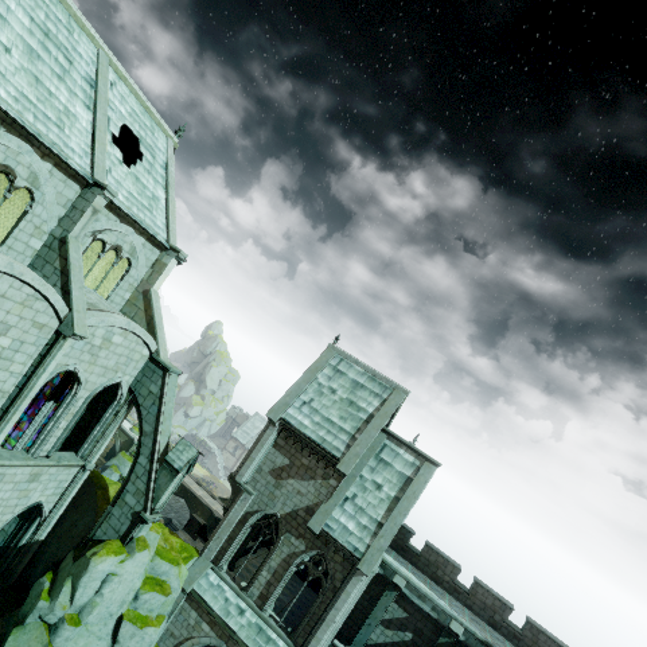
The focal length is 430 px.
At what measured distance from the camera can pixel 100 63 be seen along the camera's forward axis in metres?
19.6

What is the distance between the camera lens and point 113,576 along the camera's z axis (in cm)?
1730

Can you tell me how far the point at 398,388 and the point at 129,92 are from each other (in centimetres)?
2144

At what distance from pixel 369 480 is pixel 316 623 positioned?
7.33 meters

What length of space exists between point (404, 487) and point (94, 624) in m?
15.9

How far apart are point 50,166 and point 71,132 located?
78.8 inches

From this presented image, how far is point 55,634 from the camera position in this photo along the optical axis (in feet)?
52.8

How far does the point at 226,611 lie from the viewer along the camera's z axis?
20.9 meters

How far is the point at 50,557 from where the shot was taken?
64.1ft

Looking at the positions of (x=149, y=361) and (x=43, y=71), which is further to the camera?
(x=149, y=361)

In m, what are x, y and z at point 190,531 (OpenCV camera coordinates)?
(-8.52, 13.32, 26.14)

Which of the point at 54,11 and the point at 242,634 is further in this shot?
the point at 242,634

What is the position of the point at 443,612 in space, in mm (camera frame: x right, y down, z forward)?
(6115, 14984, 22164)

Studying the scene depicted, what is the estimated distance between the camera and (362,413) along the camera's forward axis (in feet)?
79.4

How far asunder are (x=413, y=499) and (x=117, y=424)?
15.7m

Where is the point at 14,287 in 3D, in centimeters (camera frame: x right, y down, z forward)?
(-1030, -120, 1351)

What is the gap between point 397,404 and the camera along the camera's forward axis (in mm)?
24481

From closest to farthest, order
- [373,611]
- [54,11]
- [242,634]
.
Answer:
[54,11], [242,634], [373,611]

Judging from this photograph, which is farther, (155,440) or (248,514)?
(248,514)

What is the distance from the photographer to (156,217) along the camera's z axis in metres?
22.5

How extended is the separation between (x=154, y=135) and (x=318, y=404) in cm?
1766

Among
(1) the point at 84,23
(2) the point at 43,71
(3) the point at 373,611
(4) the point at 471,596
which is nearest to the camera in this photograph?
(2) the point at 43,71

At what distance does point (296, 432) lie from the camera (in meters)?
23.3
